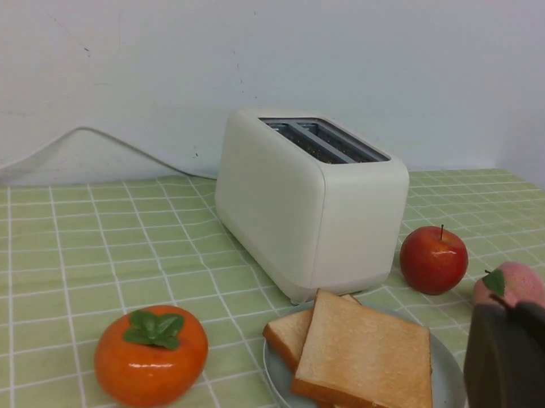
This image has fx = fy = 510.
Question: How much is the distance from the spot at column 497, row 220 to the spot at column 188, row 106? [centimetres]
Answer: about 55.7 cm

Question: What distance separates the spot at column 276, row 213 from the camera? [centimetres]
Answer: about 52.6 cm

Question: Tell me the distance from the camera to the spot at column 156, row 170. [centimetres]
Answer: about 81.0 cm

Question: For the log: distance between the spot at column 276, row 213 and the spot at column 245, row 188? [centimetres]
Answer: about 7.5 cm

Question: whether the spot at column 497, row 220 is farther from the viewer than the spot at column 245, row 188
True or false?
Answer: true

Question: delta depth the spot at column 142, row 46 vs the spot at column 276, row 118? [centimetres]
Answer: about 9.8 cm

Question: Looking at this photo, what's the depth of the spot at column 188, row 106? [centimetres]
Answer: about 78.3 cm

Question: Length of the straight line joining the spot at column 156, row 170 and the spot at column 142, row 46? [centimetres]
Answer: about 18.9 cm

